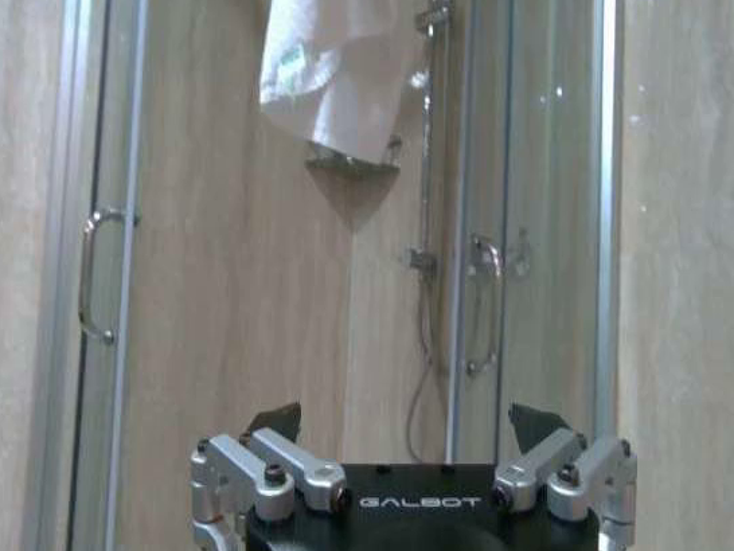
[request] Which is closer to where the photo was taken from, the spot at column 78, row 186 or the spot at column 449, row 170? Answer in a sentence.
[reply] The spot at column 78, row 186 is closer.
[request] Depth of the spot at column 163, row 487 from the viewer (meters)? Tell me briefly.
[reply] Looks like 1.15 metres.
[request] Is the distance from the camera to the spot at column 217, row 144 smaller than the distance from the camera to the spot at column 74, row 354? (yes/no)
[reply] no
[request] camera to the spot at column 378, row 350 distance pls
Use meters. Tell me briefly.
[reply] Depth: 1.39 metres.
